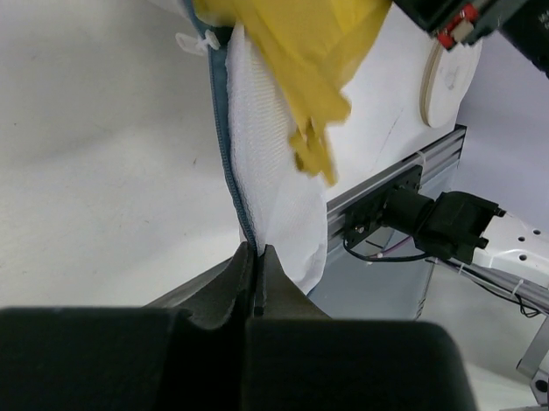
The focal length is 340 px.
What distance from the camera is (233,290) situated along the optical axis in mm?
90

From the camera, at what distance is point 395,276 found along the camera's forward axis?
2.338 feet

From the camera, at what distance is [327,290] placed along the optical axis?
0.511m

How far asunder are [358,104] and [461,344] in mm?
883

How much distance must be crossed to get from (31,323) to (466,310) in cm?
108.4

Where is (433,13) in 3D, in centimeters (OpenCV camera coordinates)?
(8.2, -9.9, 17.7)

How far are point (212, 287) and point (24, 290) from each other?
19.3cm

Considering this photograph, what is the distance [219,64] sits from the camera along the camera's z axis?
0.122 m

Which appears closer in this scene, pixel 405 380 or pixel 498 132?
pixel 405 380

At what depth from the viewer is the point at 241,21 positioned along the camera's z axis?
125 millimetres

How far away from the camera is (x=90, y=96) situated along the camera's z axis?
0.204 metres

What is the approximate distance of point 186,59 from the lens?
237mm

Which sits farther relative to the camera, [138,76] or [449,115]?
[449,115]

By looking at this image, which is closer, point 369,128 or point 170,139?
point 170,139

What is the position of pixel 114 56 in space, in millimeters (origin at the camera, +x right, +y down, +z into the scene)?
(-96, -90, 205)

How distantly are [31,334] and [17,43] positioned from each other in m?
0.201

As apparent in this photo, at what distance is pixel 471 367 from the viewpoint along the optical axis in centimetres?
95.7
